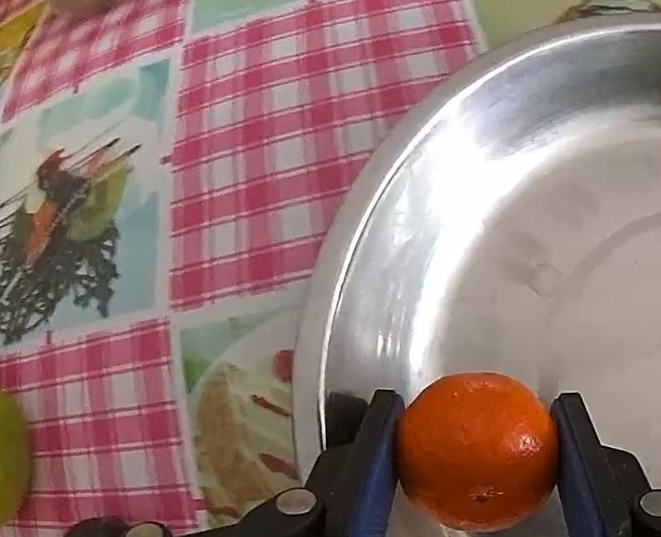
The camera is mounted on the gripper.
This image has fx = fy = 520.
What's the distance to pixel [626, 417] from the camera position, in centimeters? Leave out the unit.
12.6

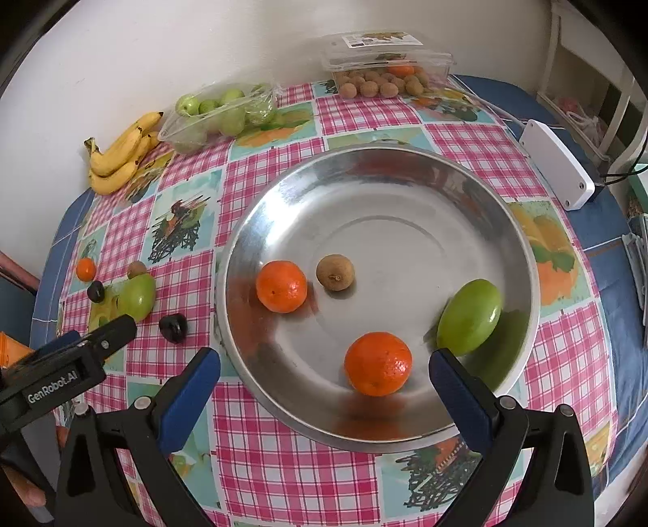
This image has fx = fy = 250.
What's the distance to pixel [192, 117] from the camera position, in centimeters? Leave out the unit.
30.8

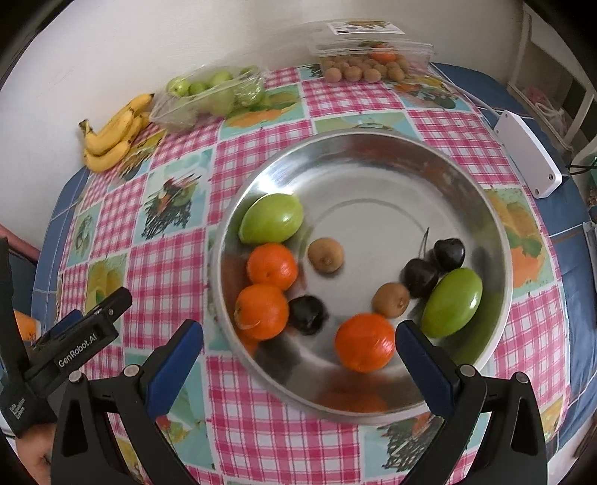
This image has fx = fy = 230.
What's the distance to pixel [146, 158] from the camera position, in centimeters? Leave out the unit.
30.2

